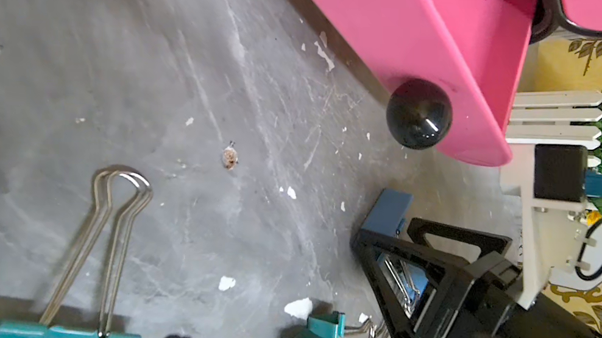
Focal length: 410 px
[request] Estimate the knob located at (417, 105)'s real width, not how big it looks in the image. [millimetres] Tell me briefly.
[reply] Best guess: 30 millimeters.
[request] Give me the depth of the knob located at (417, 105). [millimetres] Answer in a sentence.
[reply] It's 181 millimeters away.
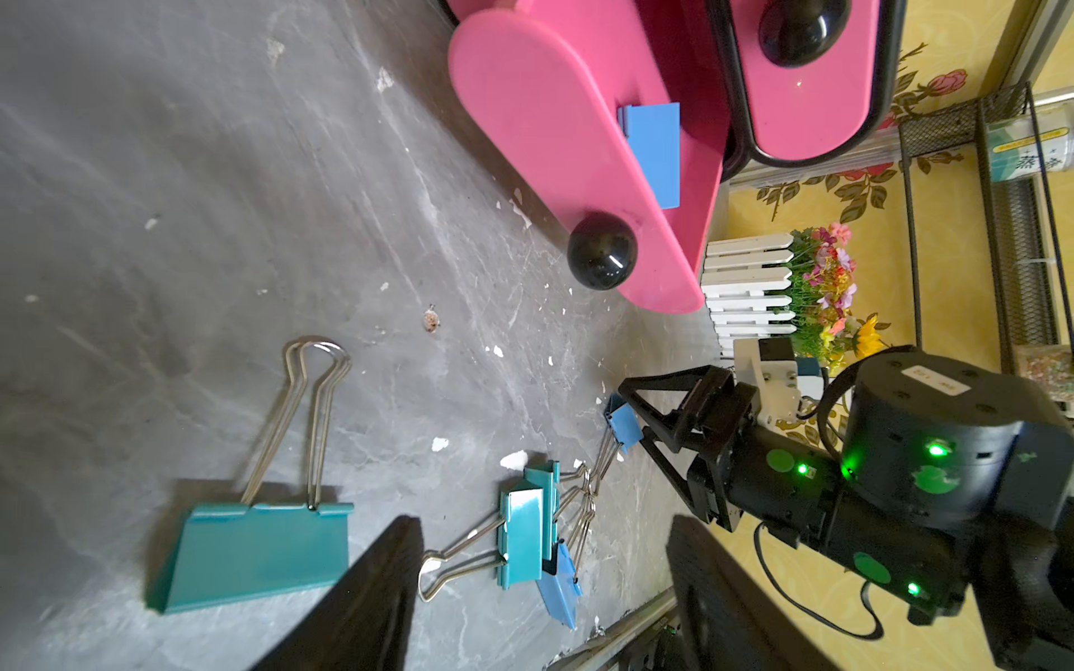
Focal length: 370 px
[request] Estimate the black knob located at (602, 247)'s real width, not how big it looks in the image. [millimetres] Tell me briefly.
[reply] Best guess: 29 millimeters.
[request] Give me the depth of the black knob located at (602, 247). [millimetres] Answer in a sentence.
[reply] It's 149 millimeters away.
